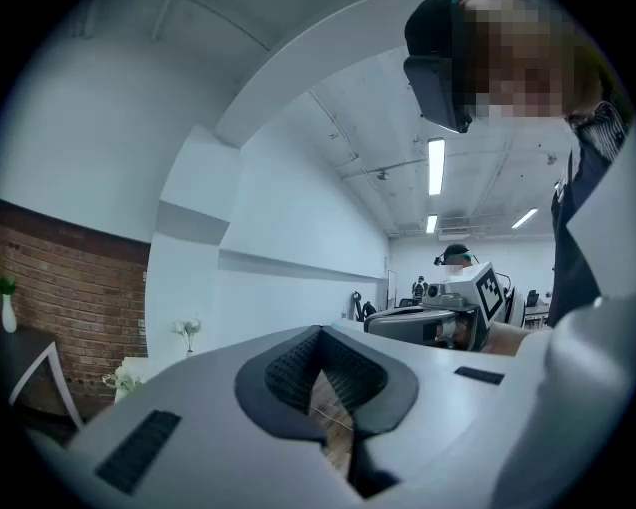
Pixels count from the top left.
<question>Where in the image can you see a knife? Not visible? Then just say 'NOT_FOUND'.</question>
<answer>NOT_FOUND</answer>
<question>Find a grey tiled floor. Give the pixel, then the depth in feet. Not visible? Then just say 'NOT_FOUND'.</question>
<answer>NOT_FOUND</answer>
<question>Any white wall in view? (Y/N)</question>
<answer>Y.</answer>
